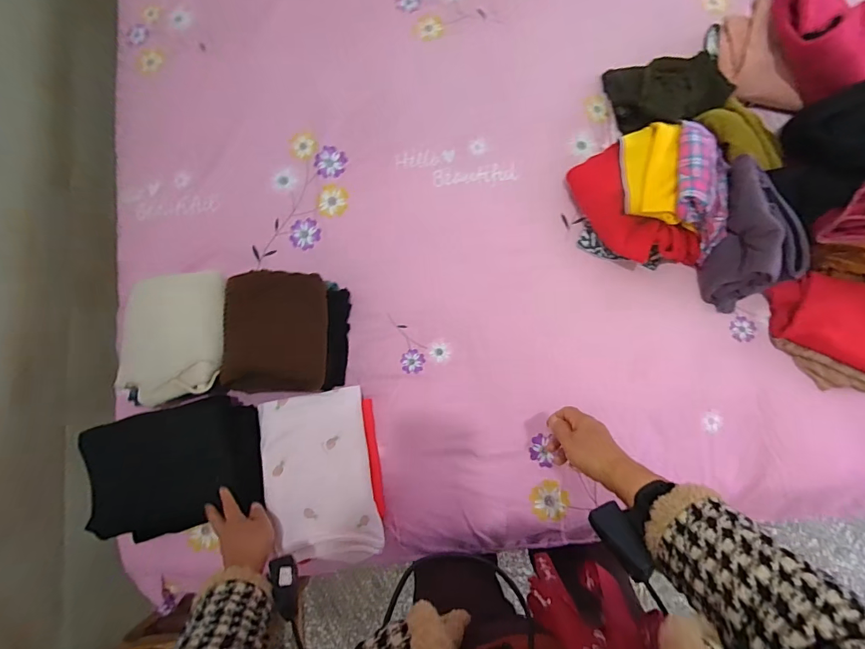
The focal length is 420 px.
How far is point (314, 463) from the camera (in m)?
0.658
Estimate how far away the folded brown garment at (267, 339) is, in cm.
71.8
